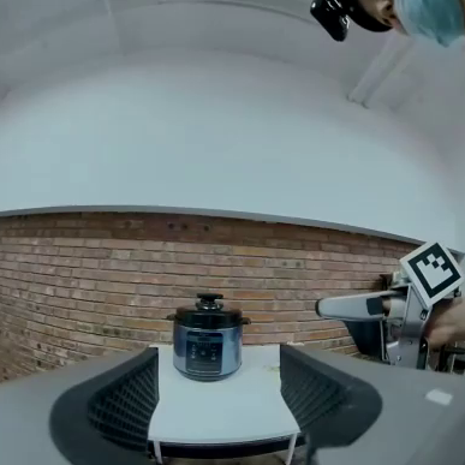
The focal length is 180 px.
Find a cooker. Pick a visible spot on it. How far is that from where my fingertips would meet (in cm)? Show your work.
Where the fingertips would meet: pixel (235, 343), depth ≈ 11.0 cm
Cooker: pixel (208, 339), depth ≈ 51.2 cm
Ahead = object depth − fingertip depth = 51.2 − 11.0 = 40.2 cm
Right of the fingertips ≈ -5.0 cm
Down from the fingertips ≈ 18.3 cm
Distance = √(ahead² + right² + down²) = √(40.2² + (-5.0)² + 18.3²) = 44.5 cm
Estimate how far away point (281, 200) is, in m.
0.90
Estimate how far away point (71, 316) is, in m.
0.81
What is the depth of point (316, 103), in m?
1.08
